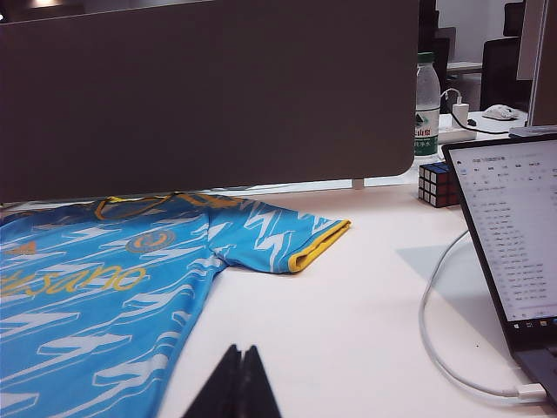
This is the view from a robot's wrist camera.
Question: What is the remaining forward travel for the fingers to reach the open laptop located at (514,236)? Answer in millimetres. Tell me briefly.
Answer: Close to 242 mm.

Question: The jersey located at (97,295), left of the hand or right of it? Tell me briefly.
Answer: Should be left.

Question: Is the open laptop located at (514,236) on the gripper's right or left side? Tell me briefly.
Answer: Confirmed: right.

Question: How far must the end effector move forward until its tips are level with the jersey located at (97,295)? Answer in millimetres. Tell me briefly.
Answer: That'd be 289 mm.

